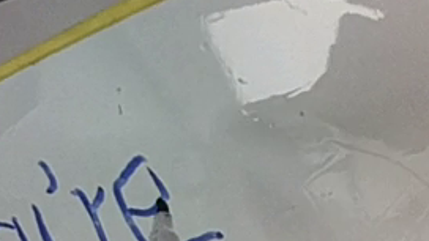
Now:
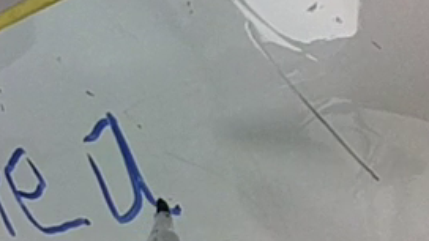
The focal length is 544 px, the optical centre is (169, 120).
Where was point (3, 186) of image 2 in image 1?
[111, 208]
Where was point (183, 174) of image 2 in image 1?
[351, 165]
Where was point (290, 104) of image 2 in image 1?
out of view
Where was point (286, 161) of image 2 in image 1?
out of view
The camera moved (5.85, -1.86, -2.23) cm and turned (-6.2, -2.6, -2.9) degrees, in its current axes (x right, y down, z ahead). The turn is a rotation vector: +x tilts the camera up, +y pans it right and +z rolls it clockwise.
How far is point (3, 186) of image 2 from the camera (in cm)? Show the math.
Same point in image 1: (111, 208)
Lens distortion: too large to triangulate
Depth ~ 22.9 cm
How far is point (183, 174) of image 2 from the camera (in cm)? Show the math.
Same point in image 1: (351, 165)
Lens distortion: too large to triangulate
Depth ~ 18.1 cm
